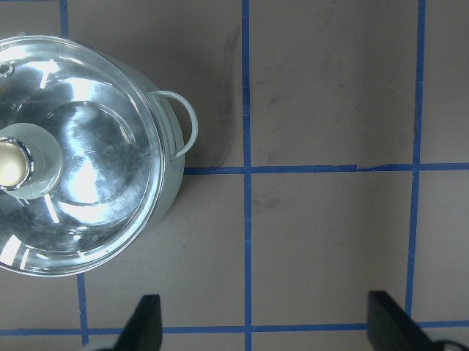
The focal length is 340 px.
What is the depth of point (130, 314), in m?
0.501
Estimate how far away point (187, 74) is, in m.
0.461
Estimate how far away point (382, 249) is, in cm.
49.1
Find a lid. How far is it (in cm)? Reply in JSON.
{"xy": [94, 183], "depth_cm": 39.0}
